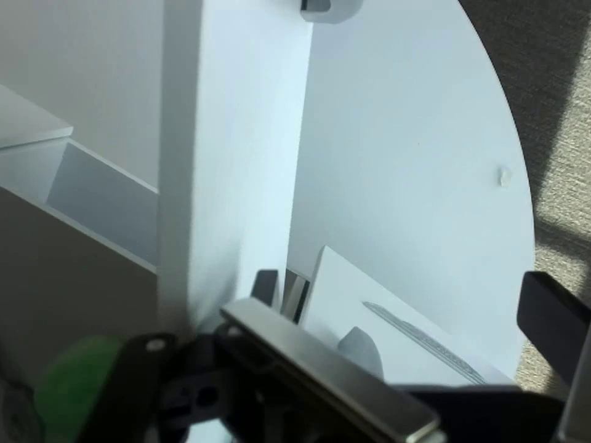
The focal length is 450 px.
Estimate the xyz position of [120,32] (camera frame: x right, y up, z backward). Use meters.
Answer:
(-0.170, 0.184, -0.450)

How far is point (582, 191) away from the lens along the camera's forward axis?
3.865ft

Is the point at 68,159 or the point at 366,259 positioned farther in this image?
the point at 366,259

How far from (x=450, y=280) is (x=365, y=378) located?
424 millimetres

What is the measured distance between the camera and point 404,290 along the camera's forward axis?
0.490 meters

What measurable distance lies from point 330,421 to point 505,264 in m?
0.443

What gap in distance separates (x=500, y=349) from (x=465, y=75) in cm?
29.8

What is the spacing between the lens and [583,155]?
3.803 ft

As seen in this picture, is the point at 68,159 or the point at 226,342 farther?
the point at 68,159

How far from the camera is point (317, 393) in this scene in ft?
0.270

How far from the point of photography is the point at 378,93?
43.4 centimetres

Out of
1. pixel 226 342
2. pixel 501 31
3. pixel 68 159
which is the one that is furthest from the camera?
pixel 501 31

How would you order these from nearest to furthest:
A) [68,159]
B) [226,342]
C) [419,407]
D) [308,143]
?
[419,407] → [226,342] → [68,159] → [308,143]

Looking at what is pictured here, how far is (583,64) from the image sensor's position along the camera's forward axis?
1.110 meters

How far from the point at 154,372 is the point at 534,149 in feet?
4.211

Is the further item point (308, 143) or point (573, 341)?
point (308, 143)

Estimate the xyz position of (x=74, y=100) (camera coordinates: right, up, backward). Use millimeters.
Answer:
(-227, 125, -477)

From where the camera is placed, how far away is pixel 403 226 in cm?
47.0

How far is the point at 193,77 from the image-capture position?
4.37 inches

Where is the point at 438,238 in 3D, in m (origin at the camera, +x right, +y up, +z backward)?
(0.151, -0.018, -0.469)

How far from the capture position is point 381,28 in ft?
1.358

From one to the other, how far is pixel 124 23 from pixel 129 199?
17.8cm

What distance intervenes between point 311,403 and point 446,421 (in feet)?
0.078
